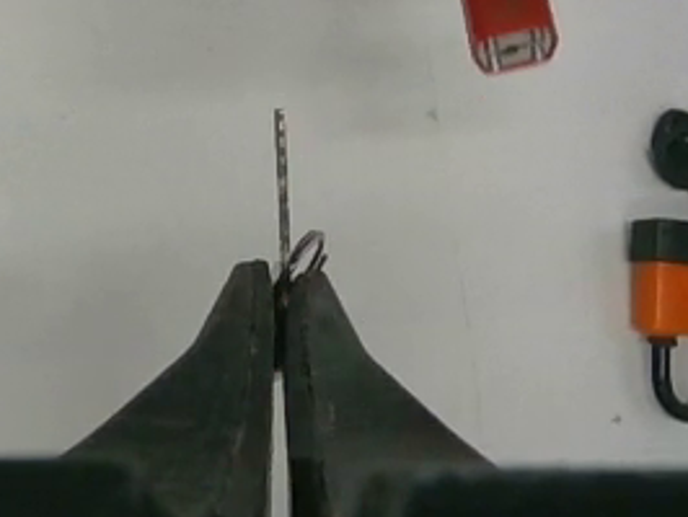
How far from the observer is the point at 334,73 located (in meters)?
0.35

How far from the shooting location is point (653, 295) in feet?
1.22

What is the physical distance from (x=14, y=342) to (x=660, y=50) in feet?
0.89

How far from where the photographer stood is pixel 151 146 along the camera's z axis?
32.6cm

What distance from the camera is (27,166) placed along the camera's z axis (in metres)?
0.31

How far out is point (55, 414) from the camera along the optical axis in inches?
12.06

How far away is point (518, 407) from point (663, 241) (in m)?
0.08

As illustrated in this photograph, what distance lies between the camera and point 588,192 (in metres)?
0.39

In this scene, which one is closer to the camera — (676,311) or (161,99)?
(161,99)

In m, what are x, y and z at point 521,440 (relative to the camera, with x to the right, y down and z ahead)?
(0.061, 0.063, 0.363)

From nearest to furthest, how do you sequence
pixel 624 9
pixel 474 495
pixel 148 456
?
1. pixel 474 495
2. pixel 148 456
3. pixel 624 9

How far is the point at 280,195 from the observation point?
1.052 ft

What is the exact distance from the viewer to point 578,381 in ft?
1.23

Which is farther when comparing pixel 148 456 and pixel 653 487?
pixel 148 456

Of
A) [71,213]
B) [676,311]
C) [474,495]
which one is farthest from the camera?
[676,311]

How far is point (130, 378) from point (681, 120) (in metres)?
0.23

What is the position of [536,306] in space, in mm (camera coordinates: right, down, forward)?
(69, 17, 371)

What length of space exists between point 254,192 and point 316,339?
0.746 ft

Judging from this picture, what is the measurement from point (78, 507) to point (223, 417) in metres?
0.06

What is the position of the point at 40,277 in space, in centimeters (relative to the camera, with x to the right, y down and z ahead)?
(-9.4, 0.6, 30.9)

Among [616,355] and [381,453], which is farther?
[616,355]

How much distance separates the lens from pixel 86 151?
0.32 m

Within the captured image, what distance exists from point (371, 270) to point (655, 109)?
140mm
